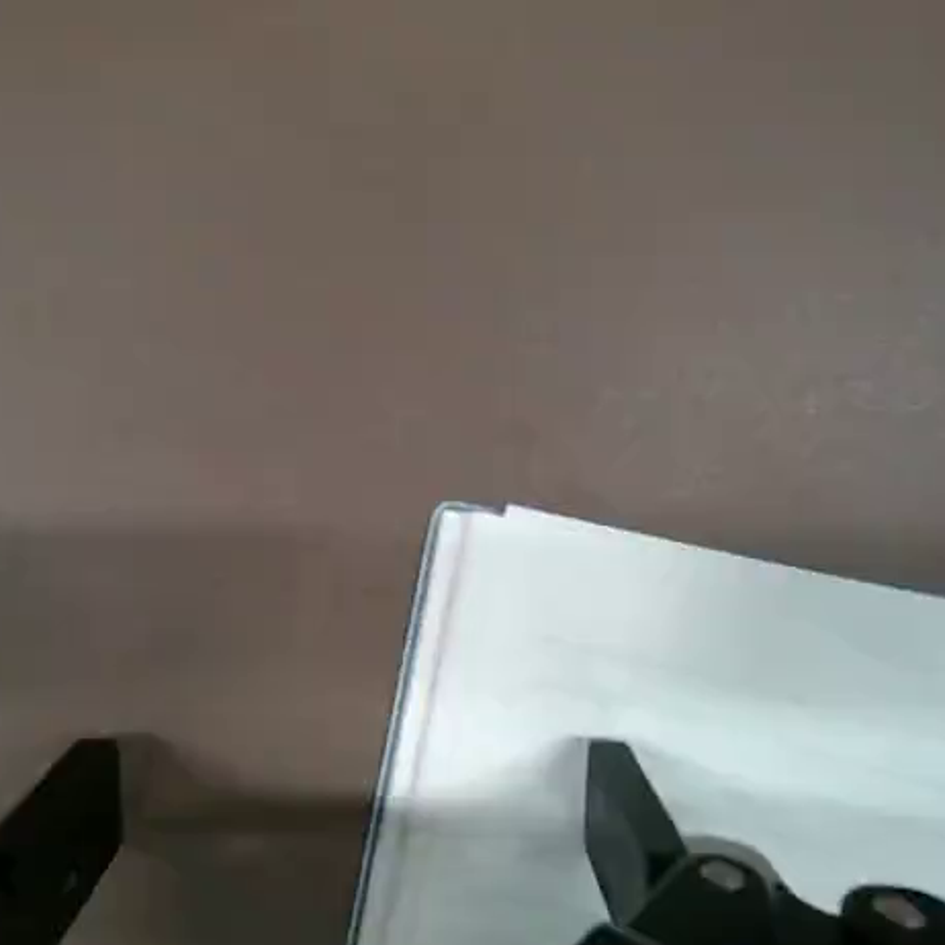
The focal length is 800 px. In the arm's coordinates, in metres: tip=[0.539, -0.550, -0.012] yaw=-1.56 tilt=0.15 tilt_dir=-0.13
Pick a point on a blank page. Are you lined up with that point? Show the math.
Blank page: at (847, 729)
Where the gripper would land: (356, 753)
Gap right in the image ≈ 0.087 m
Gap up in the image ≈ 0.009 m
Image right, in the arm's axes = (cos(yaw), sin(yaw)) = (cos(-1.56), sin(-1.56)) = (0.011, -1.000)
Image up, in the arm's axes = (-sin(yaw), cos(yaw)) = (1.000, 0.011)
Move = gap right × image right + gap up × image up = 0.087 × (0.011, -1.000) + 0.009 × (1.000, 0.011) = (0.010, -0.087) m
Target = tip + move = (0.539, -0.550) + (0.010, -0.087) = (0.549, -0.637) m
Length of the move = √(0.010² + (-0.087)²) = 0.088 m
Lined up (within 0.02 m)? 0.088 ≥ 0.02, so no
